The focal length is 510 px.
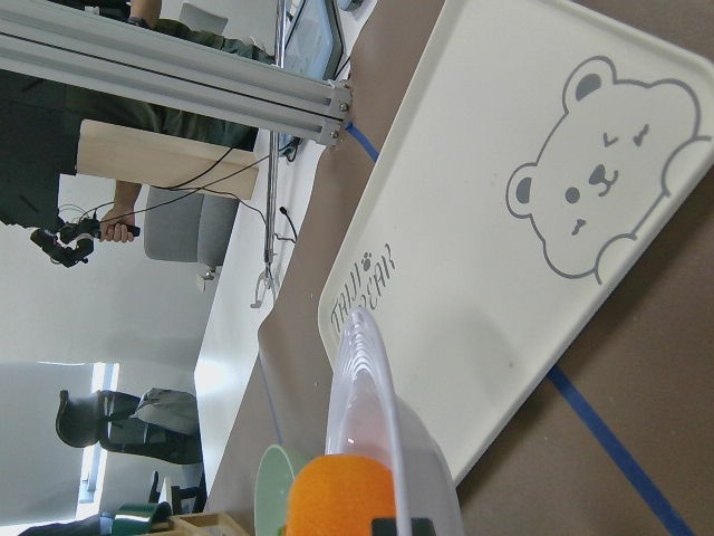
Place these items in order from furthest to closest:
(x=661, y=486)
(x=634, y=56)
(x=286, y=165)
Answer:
(x=286, y=165) > (x=634, y=56) > (x=661, y=486)

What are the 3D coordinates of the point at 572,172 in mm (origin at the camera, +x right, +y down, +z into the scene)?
(121, -52, 288)

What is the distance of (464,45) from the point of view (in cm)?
38.7

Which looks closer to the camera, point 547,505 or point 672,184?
point 672,184

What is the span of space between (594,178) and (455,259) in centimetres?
12.0

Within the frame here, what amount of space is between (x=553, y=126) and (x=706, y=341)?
5.78 inches

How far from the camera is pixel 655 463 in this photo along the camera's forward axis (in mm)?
230

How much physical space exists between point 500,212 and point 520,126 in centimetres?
5.6

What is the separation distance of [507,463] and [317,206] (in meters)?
0.40

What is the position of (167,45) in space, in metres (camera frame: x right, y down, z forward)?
(-0.177, -0.207, 0.482)

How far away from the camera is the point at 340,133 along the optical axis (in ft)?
1.94

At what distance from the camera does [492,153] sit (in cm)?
35.0

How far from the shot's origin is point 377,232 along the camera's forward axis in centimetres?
48.6

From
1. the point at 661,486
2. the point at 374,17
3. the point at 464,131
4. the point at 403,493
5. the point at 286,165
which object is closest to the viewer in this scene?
the point at 403,493

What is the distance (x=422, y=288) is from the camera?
408 millimetres

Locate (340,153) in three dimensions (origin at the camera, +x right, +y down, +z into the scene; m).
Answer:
(-0.019, -0.128, 0.585)

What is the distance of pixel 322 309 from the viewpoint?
1.909ft

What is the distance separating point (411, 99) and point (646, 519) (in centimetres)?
33.6

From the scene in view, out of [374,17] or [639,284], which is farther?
[374,17]

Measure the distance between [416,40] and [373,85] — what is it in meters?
0.08

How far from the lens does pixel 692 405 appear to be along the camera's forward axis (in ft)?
0.72

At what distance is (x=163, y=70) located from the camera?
492 millimetres

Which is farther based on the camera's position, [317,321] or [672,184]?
[317,321]
